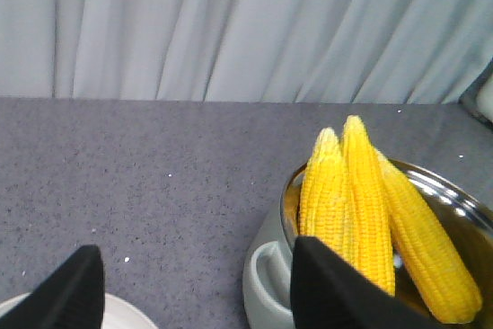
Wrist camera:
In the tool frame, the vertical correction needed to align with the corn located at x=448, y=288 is 19 cm down.
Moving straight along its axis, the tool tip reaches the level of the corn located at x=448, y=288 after 24 cm.
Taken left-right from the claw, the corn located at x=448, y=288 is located 24 cm to the right.
